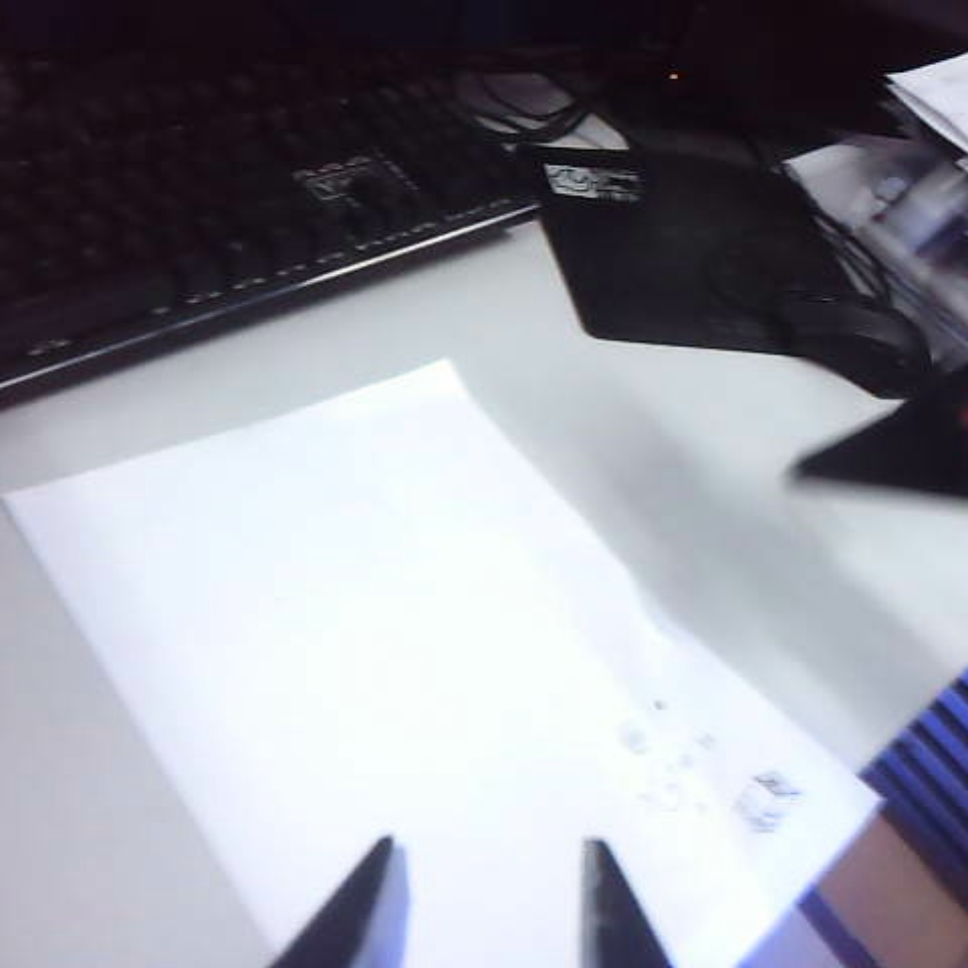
**How far laterally do the gripper fingers have to travel to be aligned with the paper located at [386, 628] (cm)? Roughly is fine. Write numbers in words.**
left by seven centimetres

**remaining end effector advance to the paper located at [386, 628] (cm)? Roughly is fine. Write numbers in words.**
twenty-three centimetres

